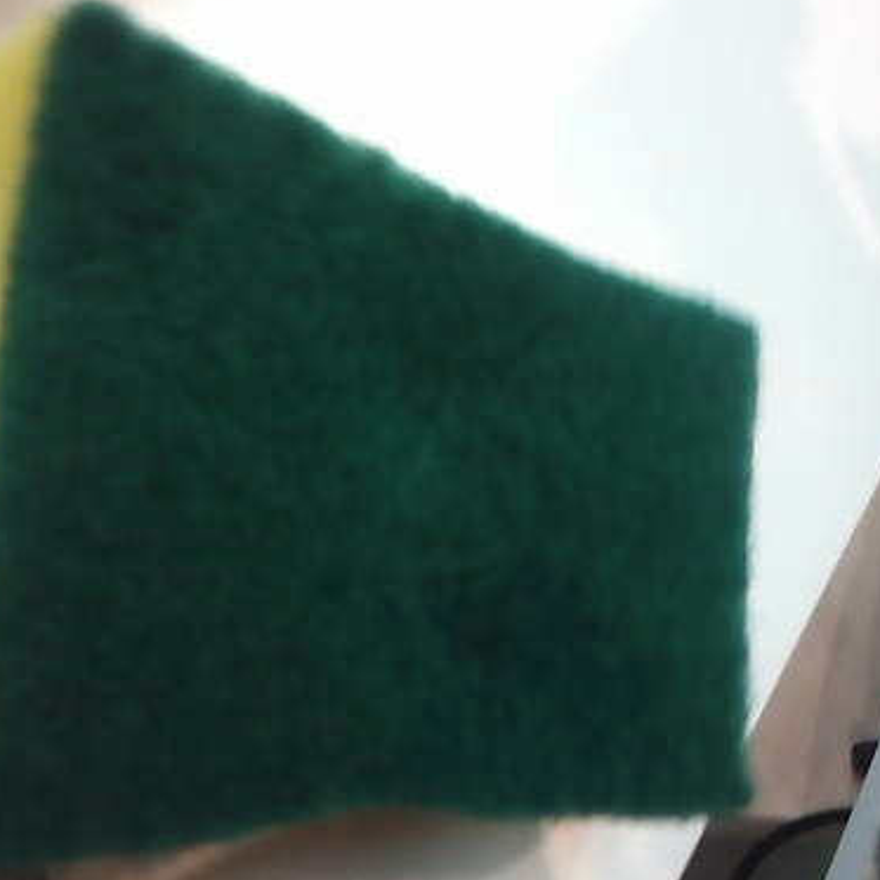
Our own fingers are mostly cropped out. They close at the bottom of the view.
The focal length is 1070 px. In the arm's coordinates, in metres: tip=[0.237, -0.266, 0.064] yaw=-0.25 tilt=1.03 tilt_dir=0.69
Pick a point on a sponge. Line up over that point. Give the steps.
Sponge: pixel (303, 494)
Where the gripper would land: (235, 829)
Error right in the picture: about -0.014 m, after correcting for the viewing angle (in raw pixels, the point is right of the landing spot)
Error up in the picture: about 0.031 m
Picture right, in the arm's axes = (cos(yaw), sin(yaw)) = (cos(-0.25), sin(-0.25)) = (0.969, -0.247)
Picture up, in the arm's axes = (-sin(yaw), cos(yaw)) = (0.247, 0.969)
Move = error right * picture right + error up * picture up = -0.014 * (0.969, -0.247) + 0.031 * (0.247, 0.969) = (-0.006, 0.033) m
Goal = tip + move = (0.237, -0.266) + (-0.006, 0.033) = (0.231, -0.233) m
Distance to move = sqrt((-0.006)^2 + 0.033^2) = 0.034 m
Lined up before moving (within 0.02 m)? 0.034 >= 0.02, so no
